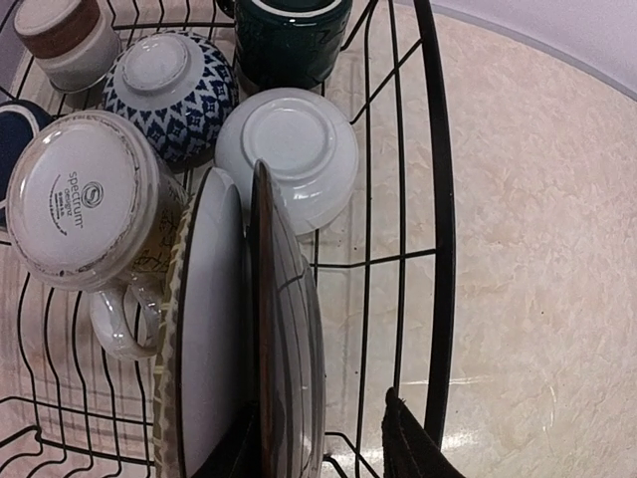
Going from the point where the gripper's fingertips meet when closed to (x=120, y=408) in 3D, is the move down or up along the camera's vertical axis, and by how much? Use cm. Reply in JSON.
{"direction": "down", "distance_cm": 9.1}

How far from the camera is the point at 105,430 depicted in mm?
234

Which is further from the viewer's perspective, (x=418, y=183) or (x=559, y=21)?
(x=559, y=21)

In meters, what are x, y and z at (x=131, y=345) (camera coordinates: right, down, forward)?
(-0.093, 0.052, 0.153)

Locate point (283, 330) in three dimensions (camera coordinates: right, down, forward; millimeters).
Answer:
(-10, 24, 90)

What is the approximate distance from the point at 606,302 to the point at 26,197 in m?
0.57

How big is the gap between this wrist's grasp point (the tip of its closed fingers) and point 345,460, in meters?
0.23

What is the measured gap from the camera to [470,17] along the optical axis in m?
0.37

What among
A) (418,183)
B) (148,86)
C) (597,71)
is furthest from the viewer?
(597,71)

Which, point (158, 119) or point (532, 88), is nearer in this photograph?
point (158, 119)

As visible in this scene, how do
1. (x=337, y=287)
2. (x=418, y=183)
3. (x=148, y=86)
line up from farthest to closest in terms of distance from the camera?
(x=418, y=183) > (x=337, y=287) > (x=148, y=86)

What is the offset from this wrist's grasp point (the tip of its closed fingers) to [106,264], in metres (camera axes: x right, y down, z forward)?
(-0.092, -0.040, 0.037)

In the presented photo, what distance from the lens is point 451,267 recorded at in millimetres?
140

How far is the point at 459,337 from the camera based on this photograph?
0.30 m

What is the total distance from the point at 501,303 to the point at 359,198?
17.6cm

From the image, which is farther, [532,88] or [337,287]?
[532,88]

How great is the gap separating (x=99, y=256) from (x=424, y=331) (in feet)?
0.85

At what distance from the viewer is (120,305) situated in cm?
15.1

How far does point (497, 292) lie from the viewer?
315mm

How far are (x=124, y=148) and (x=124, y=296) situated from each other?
3.21 inches

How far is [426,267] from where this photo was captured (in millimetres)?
303

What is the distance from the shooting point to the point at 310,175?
21.6cm

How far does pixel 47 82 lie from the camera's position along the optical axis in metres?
0.26

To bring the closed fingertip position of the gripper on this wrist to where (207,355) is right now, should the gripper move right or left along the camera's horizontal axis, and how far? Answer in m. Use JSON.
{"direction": "left", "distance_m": 0.029}

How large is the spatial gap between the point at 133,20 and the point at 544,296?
529 mm

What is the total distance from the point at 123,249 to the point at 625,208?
1.925ft

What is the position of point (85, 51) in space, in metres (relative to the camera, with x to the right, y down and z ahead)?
(-0.184, -0.148, 0.205)
